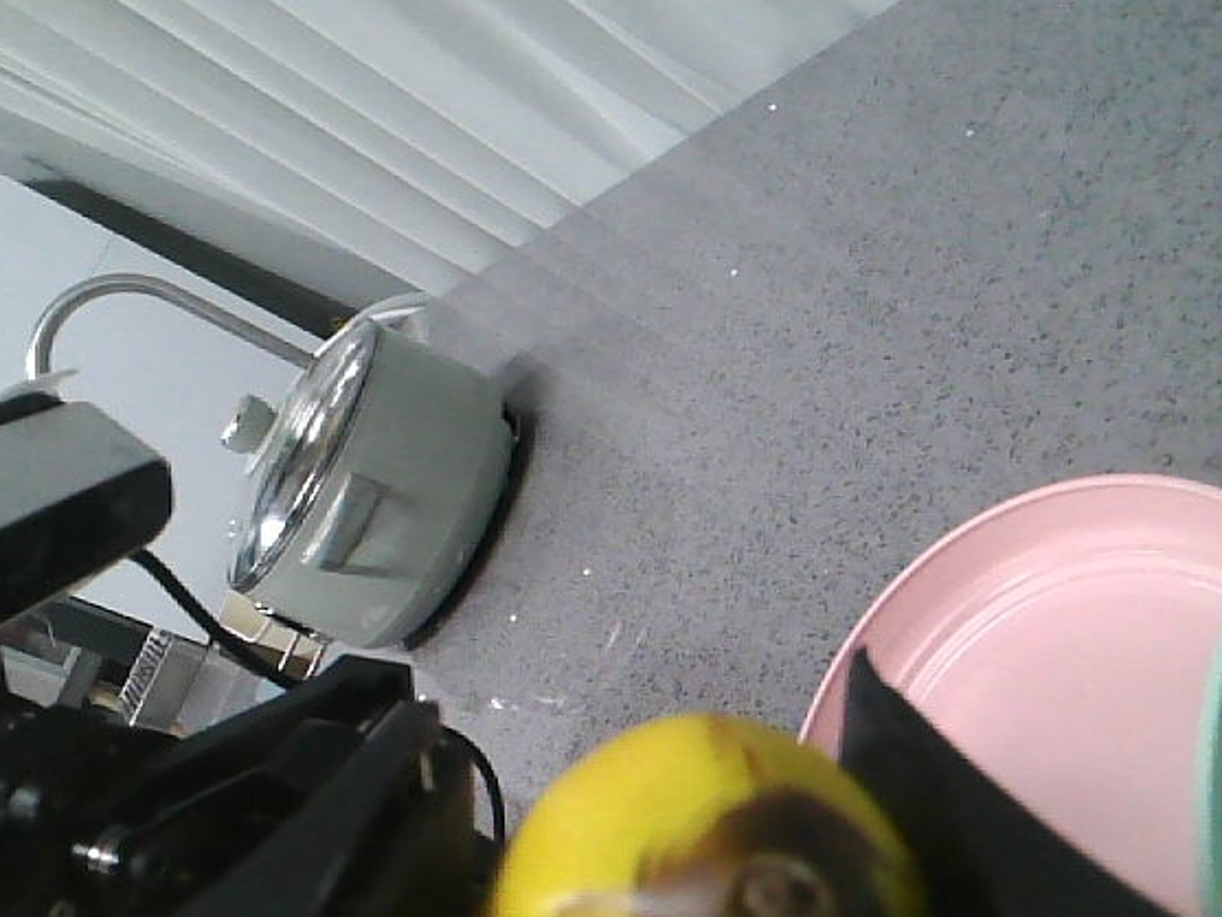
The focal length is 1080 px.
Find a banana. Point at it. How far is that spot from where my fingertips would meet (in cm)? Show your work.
Where the fingertips would meet: pixel (657, 778), depth ~ 11.7 cm
Banana: pixel (703, 880), depth ~ 7.5 cm
Forward = object depth - fingertip depth = 7.5 - 11.7 = -4.2 cm
Right of the fingertips ~ 0.2 cm
Down from the fingertips ~ -0.4 cm
Total distance = sqrt(forward**2 + right**2 + down**2) = sqrt((-4.2)**2 + 0.2**2 + (-0.4)**2) = 4.2 cm
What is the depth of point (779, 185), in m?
0.676
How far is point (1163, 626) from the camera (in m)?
0.304
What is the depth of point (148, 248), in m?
1.730
